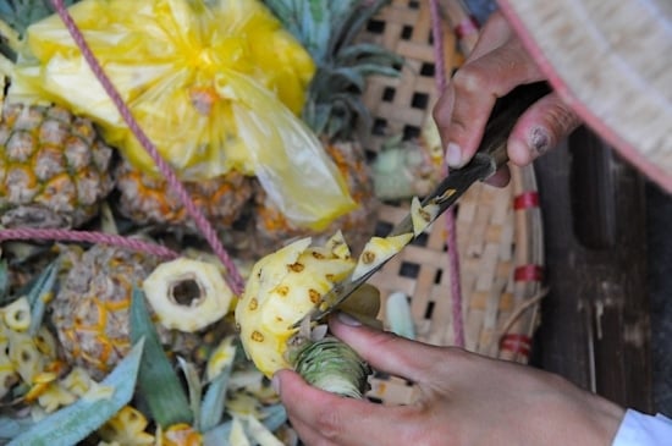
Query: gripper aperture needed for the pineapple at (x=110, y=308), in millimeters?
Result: 93 millimeters
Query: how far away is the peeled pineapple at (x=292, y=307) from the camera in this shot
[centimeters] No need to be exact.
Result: 78 centimeters
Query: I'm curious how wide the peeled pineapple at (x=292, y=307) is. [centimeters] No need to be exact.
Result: 8 centimeters
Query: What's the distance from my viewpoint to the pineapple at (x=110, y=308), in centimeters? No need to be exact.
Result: 100 centimeters
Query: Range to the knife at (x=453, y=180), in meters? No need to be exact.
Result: 0.80 meters
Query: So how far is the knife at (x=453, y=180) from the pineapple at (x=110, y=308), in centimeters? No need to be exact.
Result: 31 centimeters
